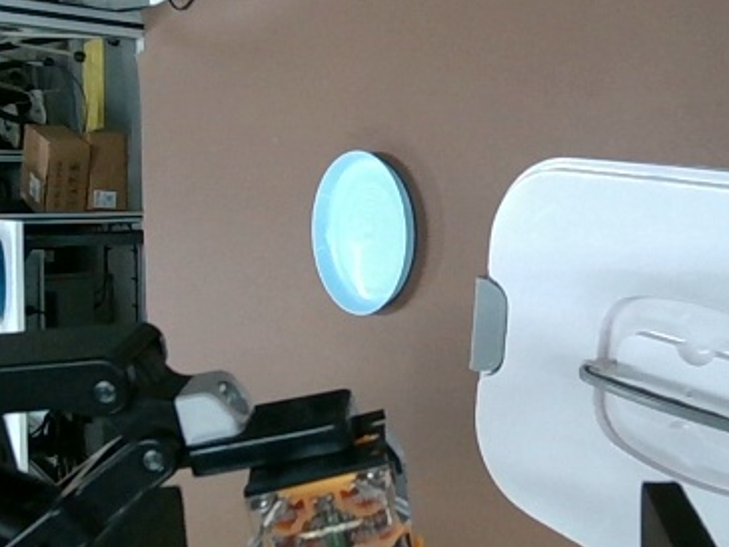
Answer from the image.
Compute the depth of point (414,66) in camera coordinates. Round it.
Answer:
Roughly 31 in from the viewpoint.
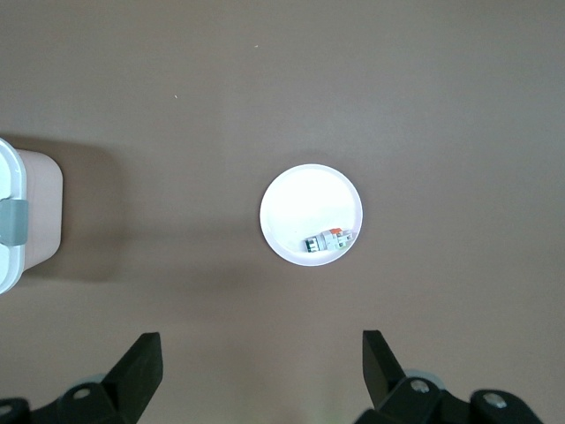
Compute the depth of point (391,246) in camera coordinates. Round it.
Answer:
Roughly 25 in from the viewpoint.
